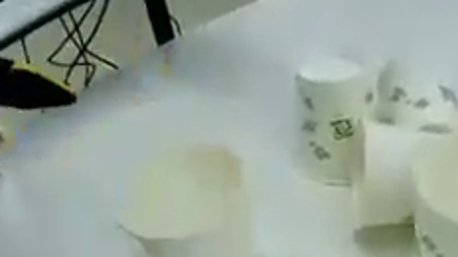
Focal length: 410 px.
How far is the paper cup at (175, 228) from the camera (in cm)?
21.5
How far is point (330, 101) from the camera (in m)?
0.284
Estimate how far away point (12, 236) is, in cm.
31.8
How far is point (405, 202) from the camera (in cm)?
25.1
